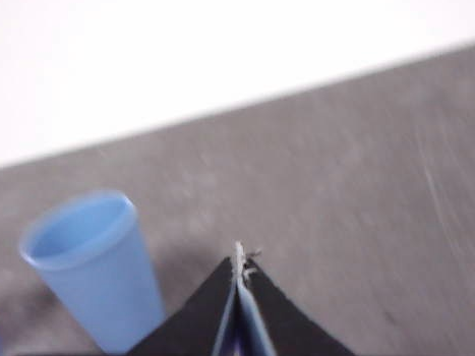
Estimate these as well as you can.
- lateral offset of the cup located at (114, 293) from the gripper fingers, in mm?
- 89 mm left
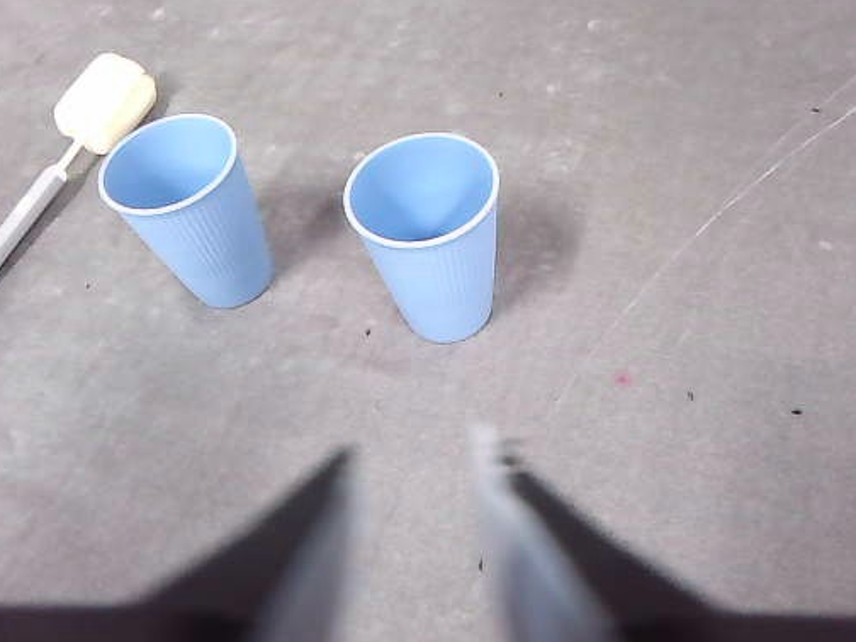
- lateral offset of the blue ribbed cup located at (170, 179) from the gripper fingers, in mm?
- 159 mm left
